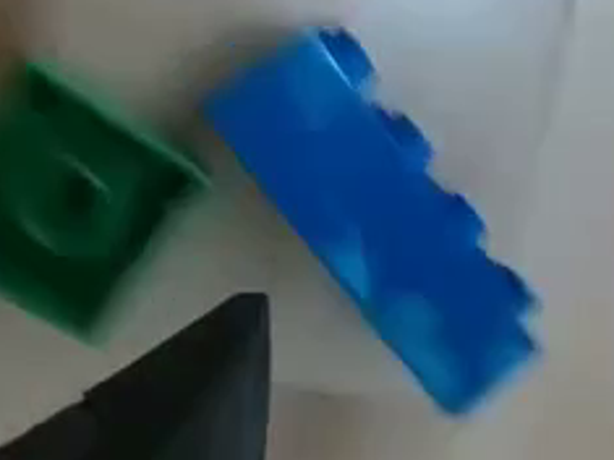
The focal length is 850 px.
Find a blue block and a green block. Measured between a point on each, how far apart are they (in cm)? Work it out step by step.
Blue block: at (374, 265), depth ≈ 12.9 cm
Green block: at (61, 202), depth ≈ 12.2 cm
Difference across the image ≈ 4.6 cm
Depth difference = 12.9 - 12.2 = 0.7 cm
Distance = sqrt(difference across the image^2 + depth difference^2) = sqrt(4.6^2 + 0.7^2) = 4.7 cm
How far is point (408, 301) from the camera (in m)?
0.131
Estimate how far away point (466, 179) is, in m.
0.162
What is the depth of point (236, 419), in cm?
8.9
